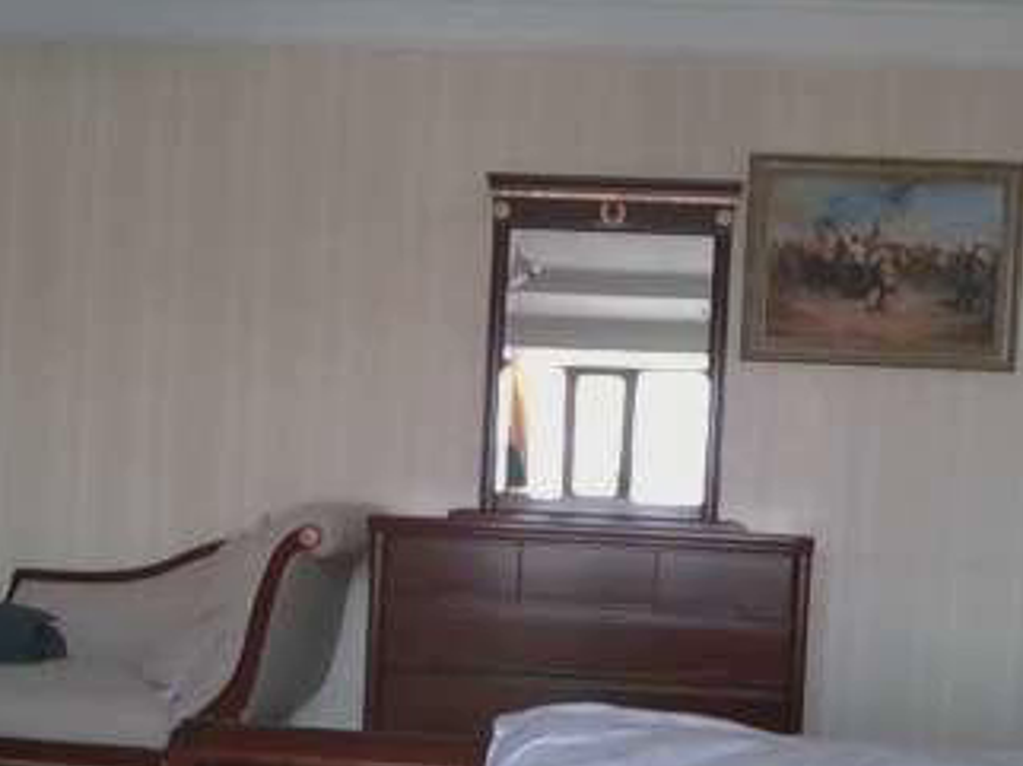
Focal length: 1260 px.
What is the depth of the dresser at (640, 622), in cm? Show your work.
Real size ≈ 114.2 cm
Endpoints: (370, 622), (805, 622)
Size in the image = 805 - 370 = 435 px
Depth = focal length × real size / size in the image = 1260 × 114.2 / 435 = 330.8 cm
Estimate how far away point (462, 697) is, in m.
3.308
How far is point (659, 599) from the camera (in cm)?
328.4
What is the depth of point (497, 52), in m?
3.736
